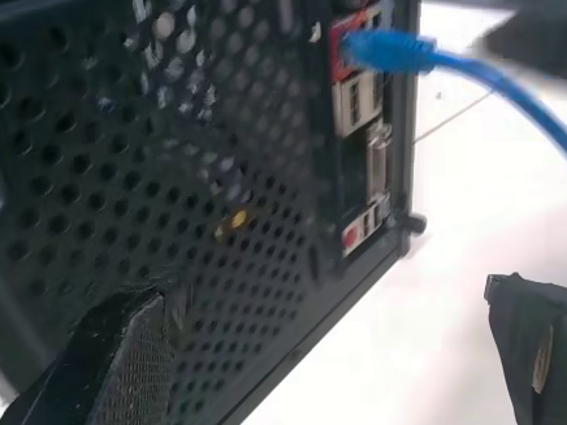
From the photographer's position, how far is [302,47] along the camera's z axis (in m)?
0.17

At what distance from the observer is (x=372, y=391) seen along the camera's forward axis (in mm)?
208

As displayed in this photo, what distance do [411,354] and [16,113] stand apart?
18.0 centimetres

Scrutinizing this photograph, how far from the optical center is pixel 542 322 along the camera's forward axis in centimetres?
7.7

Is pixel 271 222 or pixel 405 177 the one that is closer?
pixel 271 222

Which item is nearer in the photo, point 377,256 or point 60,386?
point 60,386

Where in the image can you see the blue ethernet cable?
[535,112]

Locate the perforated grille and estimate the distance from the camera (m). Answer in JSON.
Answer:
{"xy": [139, 180], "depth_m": 0.132}

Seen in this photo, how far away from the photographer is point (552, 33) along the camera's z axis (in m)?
0.12

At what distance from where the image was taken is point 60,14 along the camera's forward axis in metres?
0.10

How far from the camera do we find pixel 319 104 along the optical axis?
0.592ft

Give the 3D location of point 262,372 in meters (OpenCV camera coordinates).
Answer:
(-0.008, 0.065, 0.202)

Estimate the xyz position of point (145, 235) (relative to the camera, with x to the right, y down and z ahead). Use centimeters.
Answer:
(-3.7, 0.7, 13.7)

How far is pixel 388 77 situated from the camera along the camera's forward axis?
0.692 feet

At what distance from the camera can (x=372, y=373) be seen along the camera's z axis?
8.52 inches

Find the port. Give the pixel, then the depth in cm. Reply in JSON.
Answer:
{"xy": [341, 51], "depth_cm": 18.0}

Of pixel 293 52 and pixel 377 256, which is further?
pixel 377 256

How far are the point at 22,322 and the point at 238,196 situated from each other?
7.2 cm

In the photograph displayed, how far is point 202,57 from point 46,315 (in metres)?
0.07

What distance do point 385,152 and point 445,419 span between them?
4.49 inches
